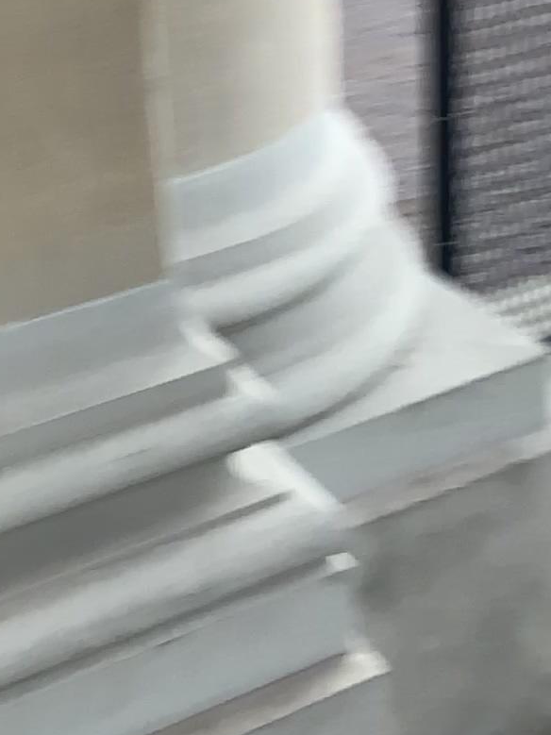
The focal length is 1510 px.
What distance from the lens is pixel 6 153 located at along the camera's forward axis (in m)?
1.21

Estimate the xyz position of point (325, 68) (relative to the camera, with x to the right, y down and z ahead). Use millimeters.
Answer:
(52, -315, 1575)

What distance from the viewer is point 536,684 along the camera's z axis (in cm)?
193

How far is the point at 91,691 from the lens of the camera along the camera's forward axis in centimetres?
137

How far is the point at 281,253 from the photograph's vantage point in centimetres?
158

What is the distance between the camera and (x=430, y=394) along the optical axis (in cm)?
170

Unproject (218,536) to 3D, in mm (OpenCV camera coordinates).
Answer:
(-52, 151, 1381)

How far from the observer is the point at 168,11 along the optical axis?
122 centimetres

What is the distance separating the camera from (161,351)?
4.43 feet

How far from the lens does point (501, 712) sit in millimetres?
1931

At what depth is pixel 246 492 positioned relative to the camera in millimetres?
1403
